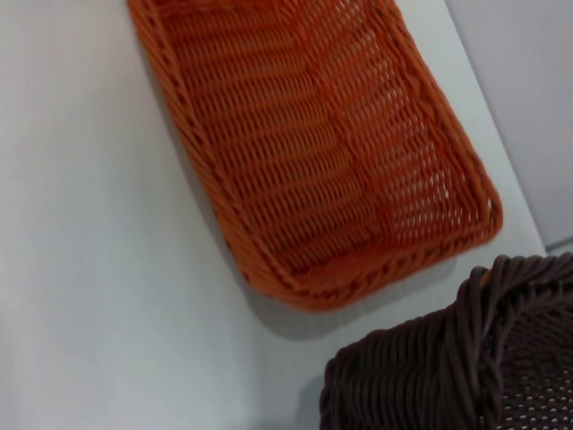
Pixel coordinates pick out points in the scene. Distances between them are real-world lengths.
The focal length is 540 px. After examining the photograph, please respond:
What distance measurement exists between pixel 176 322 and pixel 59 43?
0.690ft

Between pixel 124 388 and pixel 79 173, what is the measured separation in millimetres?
139

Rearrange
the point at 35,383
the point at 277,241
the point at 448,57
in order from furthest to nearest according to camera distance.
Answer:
the point at 448,57 > the point at 277,241 > the point at 35,383

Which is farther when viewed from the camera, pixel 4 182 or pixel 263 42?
pixel 263 42

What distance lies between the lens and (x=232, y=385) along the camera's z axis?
13.85 inches

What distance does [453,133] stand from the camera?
0.437m

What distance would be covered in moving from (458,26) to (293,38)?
204 millimetres

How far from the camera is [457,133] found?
0.439 meters

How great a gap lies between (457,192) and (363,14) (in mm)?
168

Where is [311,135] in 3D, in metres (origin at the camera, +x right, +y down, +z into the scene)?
(0.015, -0.066, 0.447)

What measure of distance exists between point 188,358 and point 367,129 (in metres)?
0.237

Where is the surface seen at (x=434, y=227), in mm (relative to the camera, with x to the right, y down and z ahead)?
(114, 9, 437)

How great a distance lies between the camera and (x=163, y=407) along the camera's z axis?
33.0cm

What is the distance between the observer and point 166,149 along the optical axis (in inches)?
15.27

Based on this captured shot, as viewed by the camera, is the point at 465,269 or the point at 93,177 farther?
the point at 465,269

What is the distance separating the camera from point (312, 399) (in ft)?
1.221

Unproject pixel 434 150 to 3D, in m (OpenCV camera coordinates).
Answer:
(0.116, -0.054, 0.444)

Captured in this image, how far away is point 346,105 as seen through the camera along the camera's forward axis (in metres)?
0.463

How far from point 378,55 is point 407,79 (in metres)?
0.034

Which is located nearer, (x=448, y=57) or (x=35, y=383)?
(x=35, y=383)

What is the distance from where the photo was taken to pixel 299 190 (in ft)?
1.385

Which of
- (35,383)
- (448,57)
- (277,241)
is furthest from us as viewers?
(448,57)

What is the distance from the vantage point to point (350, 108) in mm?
462
